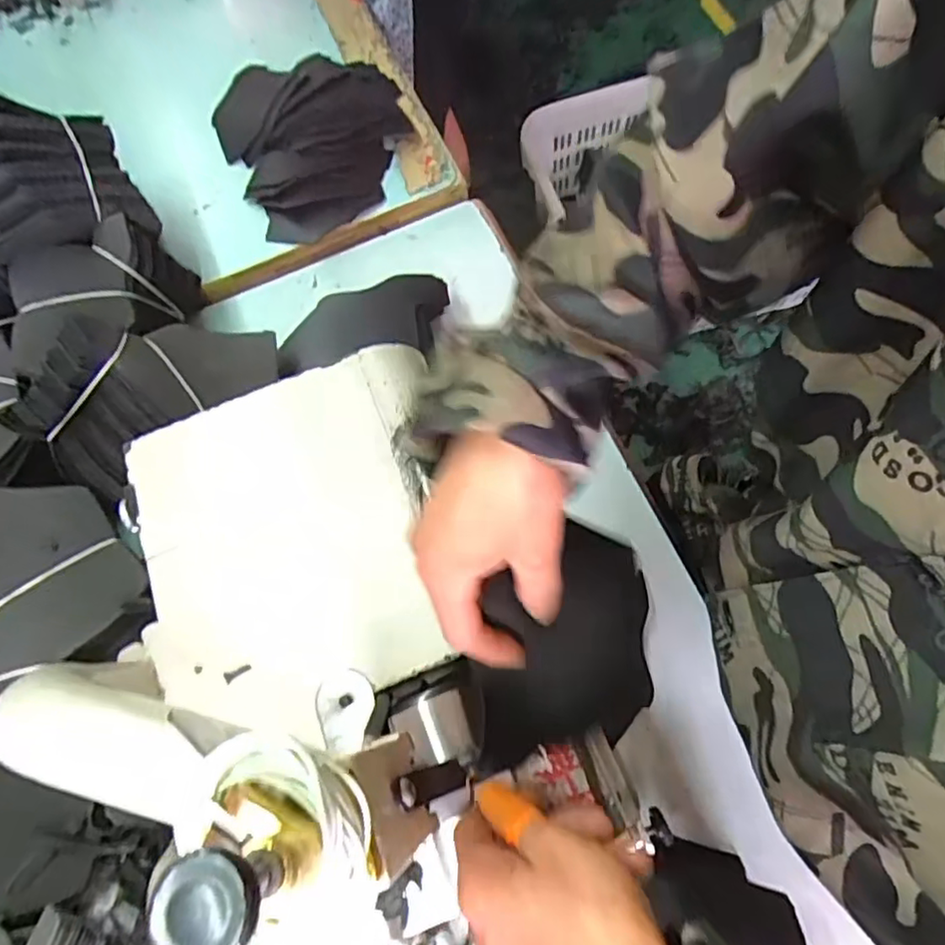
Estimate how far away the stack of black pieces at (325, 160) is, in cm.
68.9
